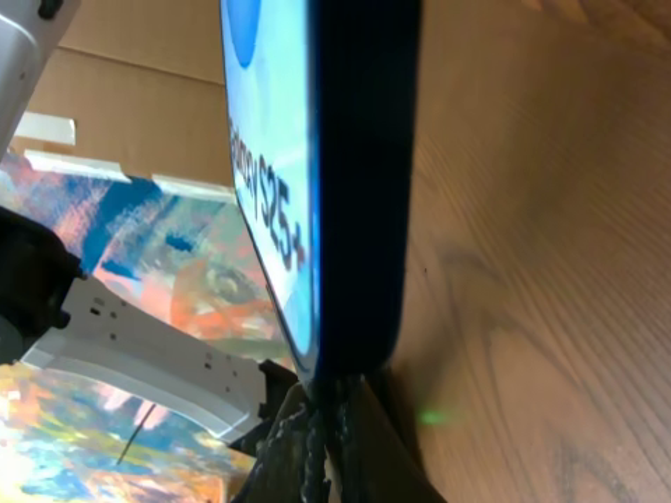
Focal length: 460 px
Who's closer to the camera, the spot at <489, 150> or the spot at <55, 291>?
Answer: The spot at <55, 291>
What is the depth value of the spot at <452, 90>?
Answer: 19.0 inches
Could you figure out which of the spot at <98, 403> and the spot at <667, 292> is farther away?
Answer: The spot at <98, 403>
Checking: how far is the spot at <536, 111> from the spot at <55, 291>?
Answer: 15.0 inches
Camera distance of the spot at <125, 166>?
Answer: 34.0 inches
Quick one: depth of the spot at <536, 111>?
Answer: 14.0 inches
